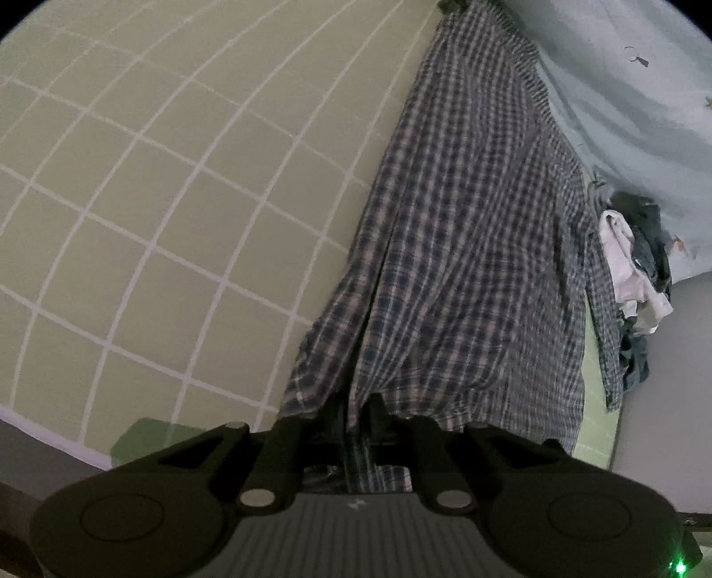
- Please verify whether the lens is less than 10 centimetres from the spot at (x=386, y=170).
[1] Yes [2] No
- 2
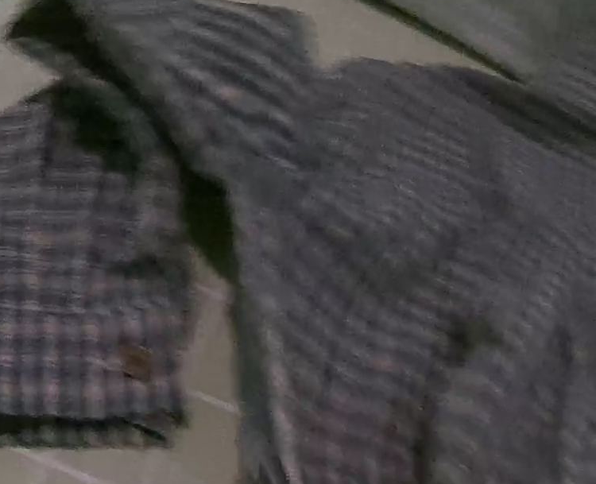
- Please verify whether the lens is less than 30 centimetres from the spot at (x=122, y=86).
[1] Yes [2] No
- 1
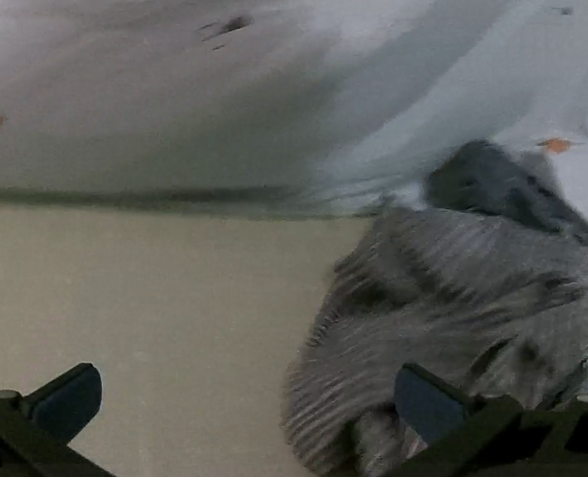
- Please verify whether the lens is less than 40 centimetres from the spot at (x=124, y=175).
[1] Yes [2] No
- 2
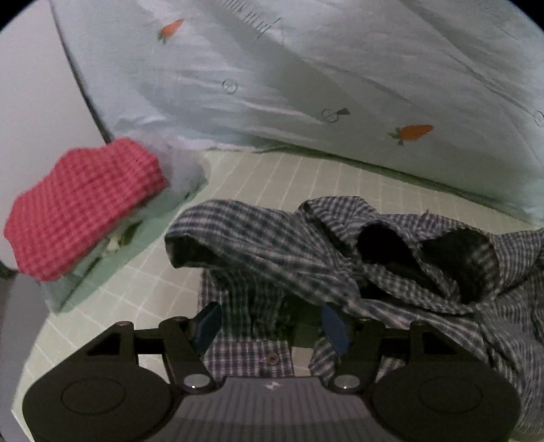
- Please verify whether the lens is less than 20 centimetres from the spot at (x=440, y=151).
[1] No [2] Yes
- 1
